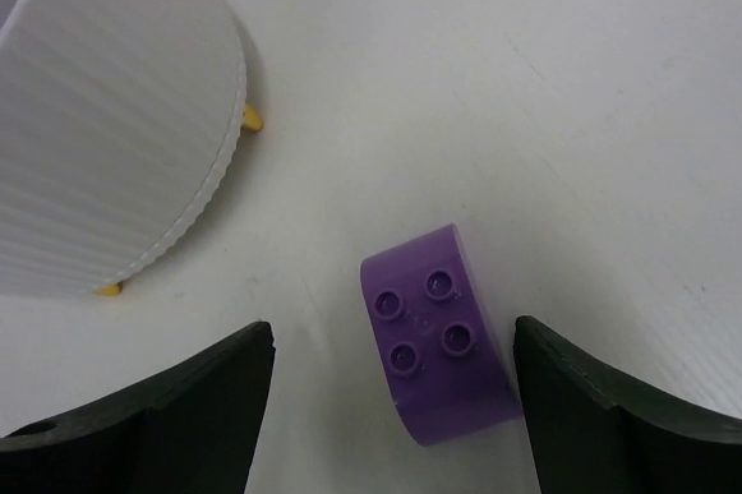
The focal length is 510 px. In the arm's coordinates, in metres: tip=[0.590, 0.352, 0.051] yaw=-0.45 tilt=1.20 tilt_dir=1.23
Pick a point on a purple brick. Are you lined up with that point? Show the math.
Purple brick: at (441, 340)
Spot straight below the gripper: (393, 330)
Gap right in the picture ≈ 0.016 m
Gap up in the picture ≈ -0.004 m
Picture right, in the arm's axes = (cos(yaw), sin(yaw)) = (cos(-0.45), sin(-0.45)) = (0.900, -0.435)
Picture up, in the arm's axes = (-sin(yaw), cos(yaw)) = (0.435, 0.900)
Move = gap right × picture right + gap up × picture up = 0.016 × (0.900, -0.435) + (-0.004) × (0.435, 0.900) = (0.013, -0.011) m
Goal = tip + move = (0.590, 0.352) + (0.013, -0.011) = (0.603, 0.341) m
Distance to move = √(0.013² + (-0.011)²) = 0.017 m
Lined up (within 0.02 m)? 0.017 < 0.02, so yes
